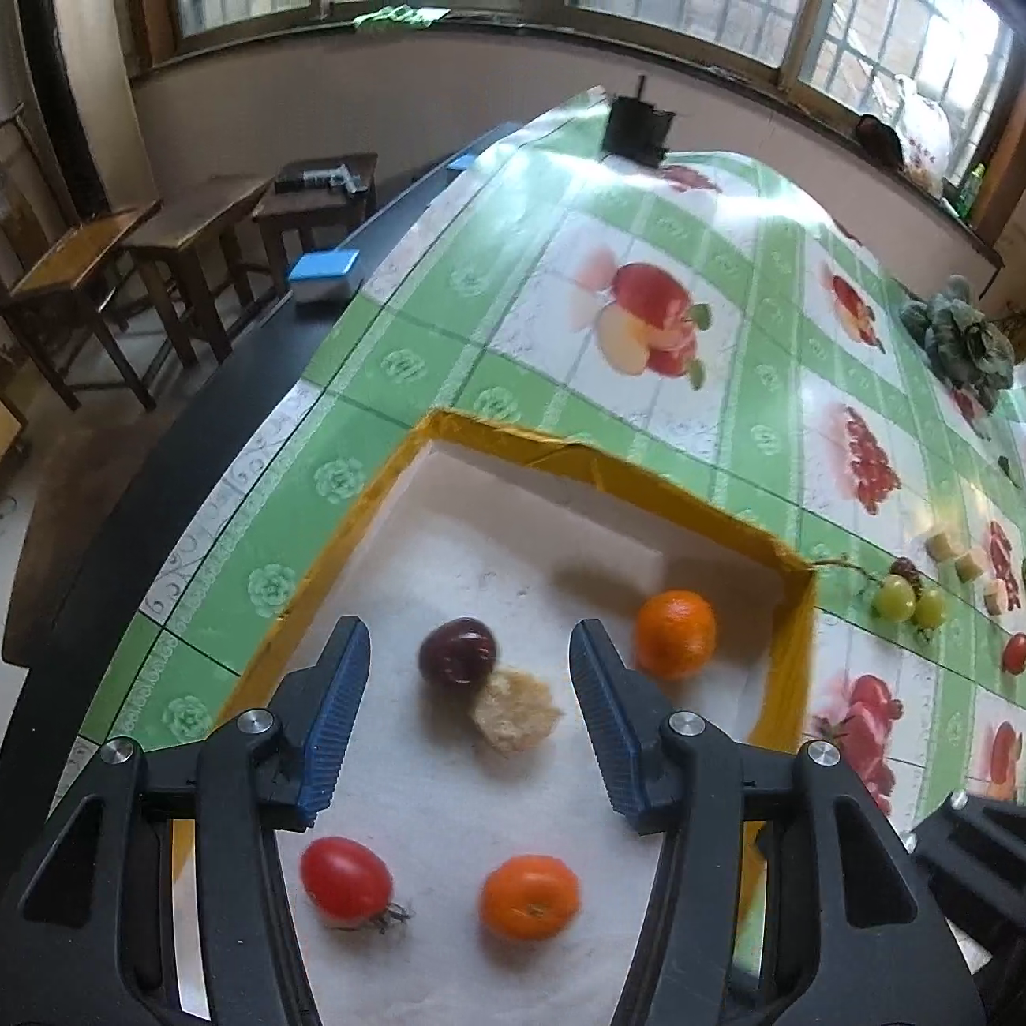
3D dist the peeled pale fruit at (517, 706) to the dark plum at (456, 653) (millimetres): 31
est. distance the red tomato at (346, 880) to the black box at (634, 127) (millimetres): 518
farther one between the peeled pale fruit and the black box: black box
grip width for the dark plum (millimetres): 27
